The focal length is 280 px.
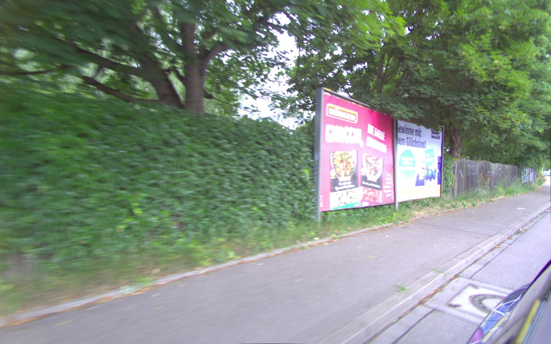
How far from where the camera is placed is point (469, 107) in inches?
266

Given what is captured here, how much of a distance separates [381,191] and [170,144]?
20.2ft

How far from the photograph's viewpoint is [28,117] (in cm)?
301

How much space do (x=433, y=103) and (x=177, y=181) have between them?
710 centimetres

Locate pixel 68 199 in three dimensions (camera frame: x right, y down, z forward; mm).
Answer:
(-2330, 341, 3262)

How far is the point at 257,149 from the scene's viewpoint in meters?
5.34

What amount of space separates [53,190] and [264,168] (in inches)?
129

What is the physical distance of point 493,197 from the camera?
45.6 feet

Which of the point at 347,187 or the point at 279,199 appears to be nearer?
the point at 279,199

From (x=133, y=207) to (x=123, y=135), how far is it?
3.03 ft

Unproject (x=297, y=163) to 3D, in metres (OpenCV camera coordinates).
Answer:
(0.55, -0.10, 6.09)

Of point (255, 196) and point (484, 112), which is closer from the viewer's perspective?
point (255, 196)

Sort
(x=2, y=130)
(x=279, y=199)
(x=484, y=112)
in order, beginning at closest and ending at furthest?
(x=2, y=130) → (x=279, y=199) → (x=484, y=112)

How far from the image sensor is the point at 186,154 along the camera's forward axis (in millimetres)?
4354

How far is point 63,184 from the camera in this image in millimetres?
3228

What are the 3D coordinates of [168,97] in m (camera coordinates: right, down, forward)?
(-1.99, -1.32, 5.48)

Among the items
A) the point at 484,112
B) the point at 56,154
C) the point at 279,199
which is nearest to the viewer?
the point at 56,154

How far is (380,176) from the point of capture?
8097 mm

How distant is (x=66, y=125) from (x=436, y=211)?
9592mm

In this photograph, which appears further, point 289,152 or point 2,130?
point 289,152

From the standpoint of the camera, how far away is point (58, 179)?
324 centimetres

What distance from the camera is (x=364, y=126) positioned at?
759cm

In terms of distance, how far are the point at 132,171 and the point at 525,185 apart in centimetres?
2824
